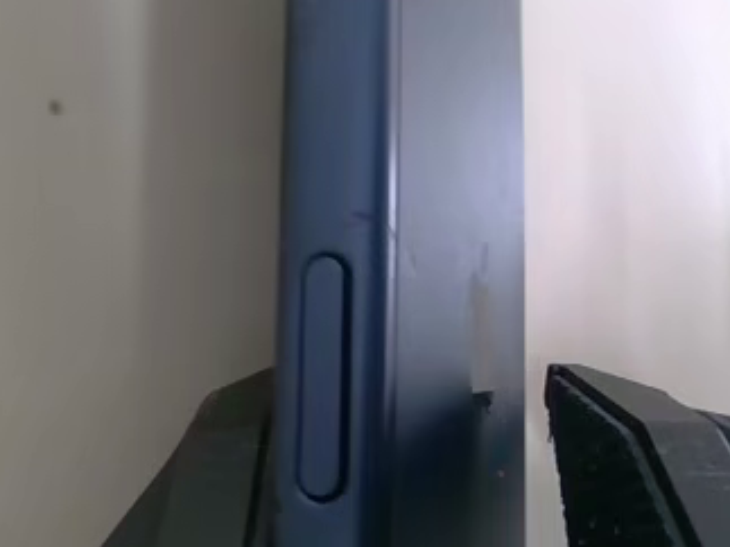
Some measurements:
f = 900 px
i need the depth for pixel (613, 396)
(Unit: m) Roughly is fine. Close to 0.08 metres.
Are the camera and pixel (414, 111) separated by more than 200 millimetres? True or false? False
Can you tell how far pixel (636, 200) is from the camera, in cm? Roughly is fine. Somewhere near 20 centimetres.
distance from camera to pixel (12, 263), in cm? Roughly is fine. 9 centimetres, roughly.
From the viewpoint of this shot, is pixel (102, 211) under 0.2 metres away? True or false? True
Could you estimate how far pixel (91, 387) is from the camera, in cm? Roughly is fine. Somewhere near 9 centimetres.
